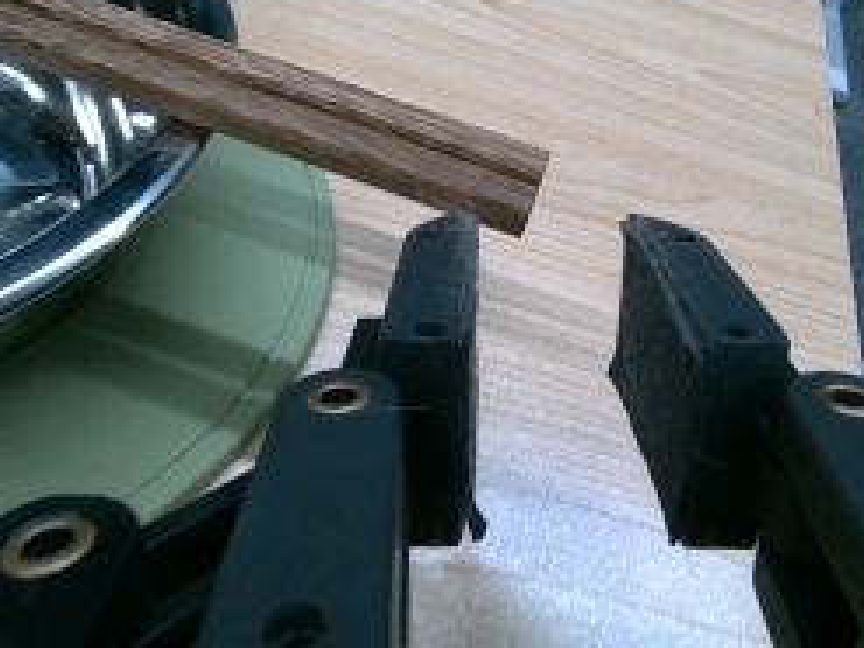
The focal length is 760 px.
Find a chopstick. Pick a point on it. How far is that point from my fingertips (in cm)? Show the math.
Where the fingertips would meet: pixel (547, 314), depth ≈ 11.2 cm
Chopstick: pixel (225, 89), depth ≈ 11.6 cm
Forward = object depth - fingertip depth = 11.6 - 11.2 = 0.4 cm
Right of the fingertips ≈ -4.9 cm
Down from the fingertips ≈ -3.4 cm
Distance = √(forward² + right² + down²) = √(0.4² + (-4.9)² + (-3.4)²) = 6.0 cm
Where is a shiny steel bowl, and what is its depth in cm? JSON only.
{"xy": [50, 162], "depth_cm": 15.9}
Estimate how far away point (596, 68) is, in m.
0.240
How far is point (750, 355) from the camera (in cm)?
7.5
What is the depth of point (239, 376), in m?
0.142
